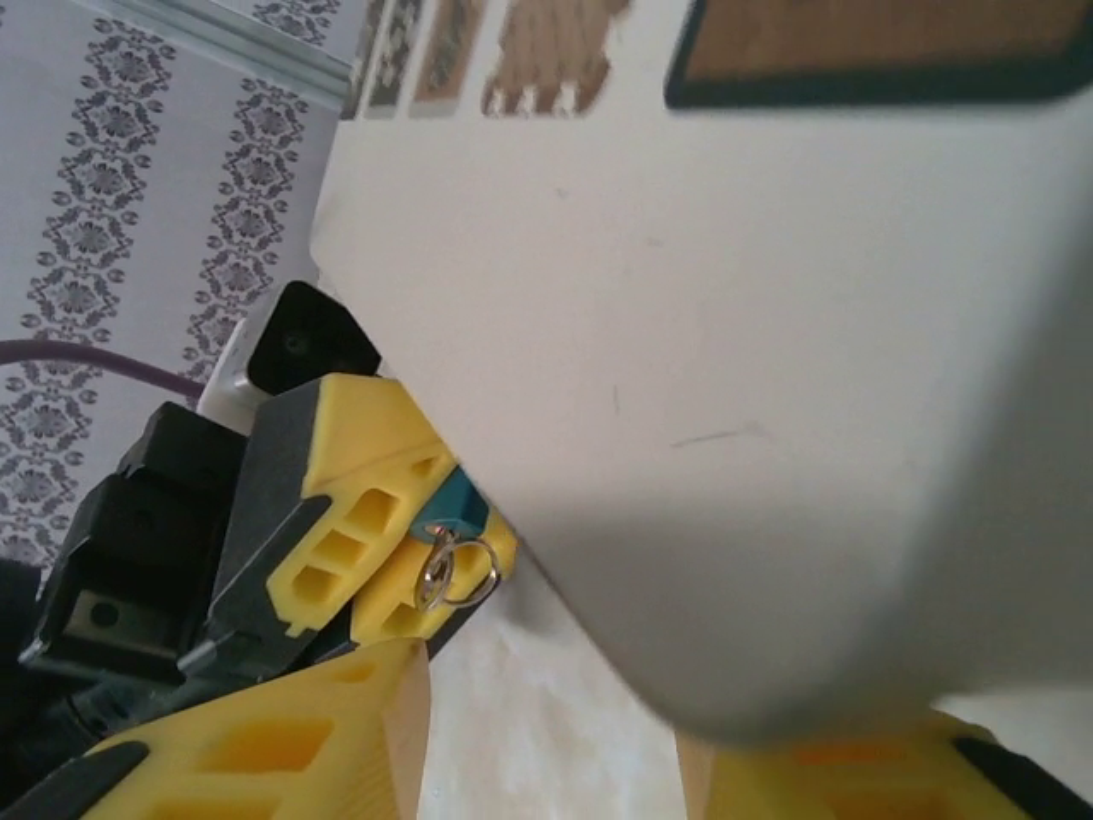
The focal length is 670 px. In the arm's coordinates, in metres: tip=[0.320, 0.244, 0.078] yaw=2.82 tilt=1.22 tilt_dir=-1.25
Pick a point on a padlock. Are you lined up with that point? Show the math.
Padlock: pixel (456, 496)
Going straight down, the gripper lands at: (858, 675)
Offset right in the picture ~ -0.045 m
Offset up in the picture ~ 0.037 m
Picture right, in the arm's axes = (cos(yaw), sin(yaw)) = (cos(2.82), sin(2.82)) = (-0.949, 0.316)
Picture up, in the arm's axes = (-sin(yaw), cos(yaw)) = (-0.316, -0.949)
Move = offset right * picture right + offset up * picture up = -0.045 * (-0.949, 0.316) + 0.037 * (-0.316, -0.949) = (0.031, -0.049) m
Goal = tip + move = (0.320, 0.244) + (0.031, -0.049) = (0.351, 0.195) m
Distance to move = sqrt(0.031**2 + (-0.049)**2) = 0.058 m
Lined up (within 0.02 m)? 0.058 >= 0.02, so no
